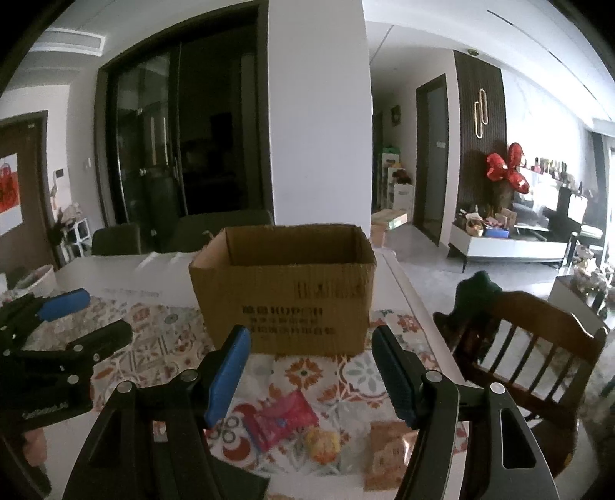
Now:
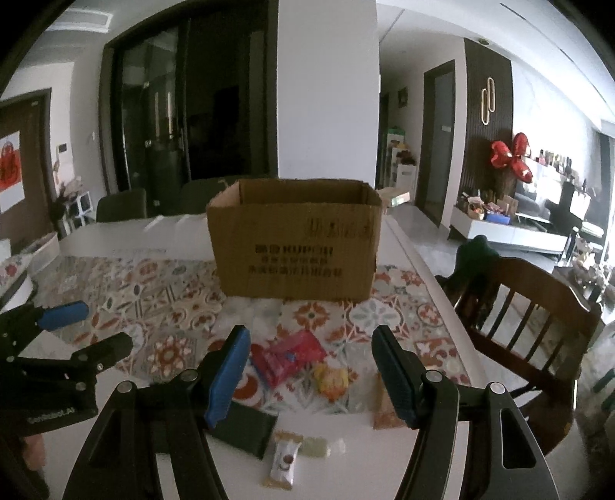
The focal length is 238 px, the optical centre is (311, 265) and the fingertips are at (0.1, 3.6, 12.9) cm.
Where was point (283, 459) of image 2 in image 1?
out of view
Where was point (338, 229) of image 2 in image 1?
[327, 290]
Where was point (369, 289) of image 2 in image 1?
[363, 342]
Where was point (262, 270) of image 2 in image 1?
[251, 329]
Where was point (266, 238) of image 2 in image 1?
[252, 299]
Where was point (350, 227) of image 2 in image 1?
[340, 287]
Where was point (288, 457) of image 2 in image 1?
out of view
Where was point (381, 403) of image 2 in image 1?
[372, 464]
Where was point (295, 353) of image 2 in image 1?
[286, 419]
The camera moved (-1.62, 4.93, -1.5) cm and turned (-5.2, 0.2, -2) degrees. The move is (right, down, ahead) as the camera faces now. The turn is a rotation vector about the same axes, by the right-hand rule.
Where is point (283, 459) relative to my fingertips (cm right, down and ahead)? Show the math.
Match in image 1: out of view, so can't triangulate
Depth ≈ 15.4 cm
Right of the camera ≈ -2.4 cm
Down from the camera ≈ 16.8 cm
Offset = (right, down, depth) - fingertips = (-2.4, 16.8, 15.4) - (0.1, 3.6, 12.9) = (-2.5, 13.2, 2.5) cm
If I closed now, would that point be between the fingertips? no
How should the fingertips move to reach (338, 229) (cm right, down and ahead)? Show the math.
Match in image 1: (327, 290)
Lens distortion: small
Corrected for the turn = (327, 290) rotated by (5.2, -0.2, 2) degrees = (326, 269)
Parallax in y = 269 - 229 = 40 px
Pixels from centre = 269 - 265 = 4 px
Depth = (focal length * move down - pixels from centre * move ahead) / parallax = (238 * 4.93 - 4 * (-1.5)) / 40 = (1173.34 - (-6)) / 40 = 1179.34 / 40 = 29.5 cm
Right of the camera = (x - centre x) * depth / focal length = (338 - 311) * 29.5 / 238 = 3.3 cm
Down from the camera = (y - centre y) * depth / focal length = (229 - 265) * 29.5 / 238 = -4.5 cm
Offset = (right, down, depth) - fingertips = (3.3, -4.5, 29.5) - (0.1, 3.6, 12.9) = (3.2, -8.1, 16.6) cm
If I closed now, would that point be between the fingertips? no
